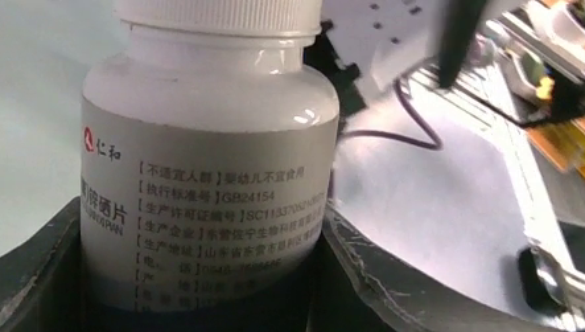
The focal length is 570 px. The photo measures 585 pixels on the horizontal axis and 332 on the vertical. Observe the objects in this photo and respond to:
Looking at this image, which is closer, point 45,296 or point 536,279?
point 45,296

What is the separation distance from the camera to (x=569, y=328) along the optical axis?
0.722m

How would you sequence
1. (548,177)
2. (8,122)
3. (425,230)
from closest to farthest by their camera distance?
1. (8,122)
2. (425,230)
3. (548,177)

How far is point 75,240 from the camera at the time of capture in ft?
0.362

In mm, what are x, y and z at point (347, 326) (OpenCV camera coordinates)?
(9, 27, 101)

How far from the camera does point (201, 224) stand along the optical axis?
10.0cm

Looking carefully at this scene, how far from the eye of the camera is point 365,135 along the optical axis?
0.721 m

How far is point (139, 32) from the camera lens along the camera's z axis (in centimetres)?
10.0

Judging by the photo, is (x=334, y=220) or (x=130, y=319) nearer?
(x=130, y=319)

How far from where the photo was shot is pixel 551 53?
1.355m

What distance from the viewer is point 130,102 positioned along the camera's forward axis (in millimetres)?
97

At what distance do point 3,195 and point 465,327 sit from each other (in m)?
0.384

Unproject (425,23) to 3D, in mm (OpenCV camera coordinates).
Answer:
(99, -109, 444)

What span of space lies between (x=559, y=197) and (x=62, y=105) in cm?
324.2

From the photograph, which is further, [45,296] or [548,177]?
[548,177]

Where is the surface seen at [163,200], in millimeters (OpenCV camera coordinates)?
(-23, 6, 99)

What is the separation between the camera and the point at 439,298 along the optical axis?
8.8 centimetres

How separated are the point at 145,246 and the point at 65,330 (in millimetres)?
23

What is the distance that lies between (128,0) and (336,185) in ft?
1.774

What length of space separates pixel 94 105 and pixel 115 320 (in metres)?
0.042

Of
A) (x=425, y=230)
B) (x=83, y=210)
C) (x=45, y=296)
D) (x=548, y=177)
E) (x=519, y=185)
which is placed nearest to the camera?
(x=45, y=296)

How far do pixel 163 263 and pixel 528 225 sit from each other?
842mm

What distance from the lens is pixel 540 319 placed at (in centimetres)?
73.4
